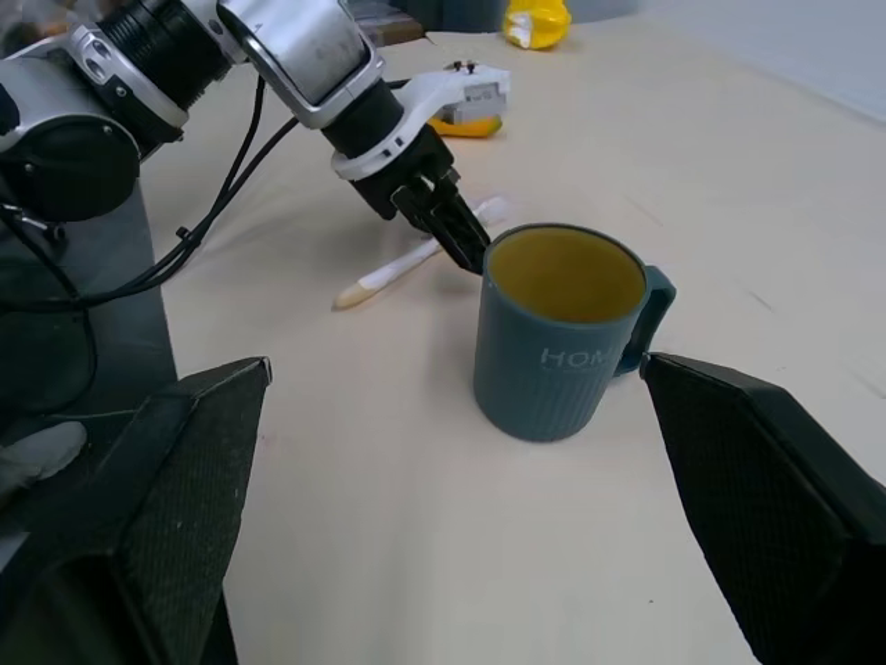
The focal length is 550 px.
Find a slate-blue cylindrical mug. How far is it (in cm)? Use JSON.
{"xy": [579, 333], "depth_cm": 22.5}
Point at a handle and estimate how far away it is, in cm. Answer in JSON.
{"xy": [662, 291], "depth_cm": 27.4}
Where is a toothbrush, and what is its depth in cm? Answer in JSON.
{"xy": [490, 211], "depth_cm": 44.3}
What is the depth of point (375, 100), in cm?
29.6
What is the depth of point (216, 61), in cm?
29.4
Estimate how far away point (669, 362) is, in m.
0.10
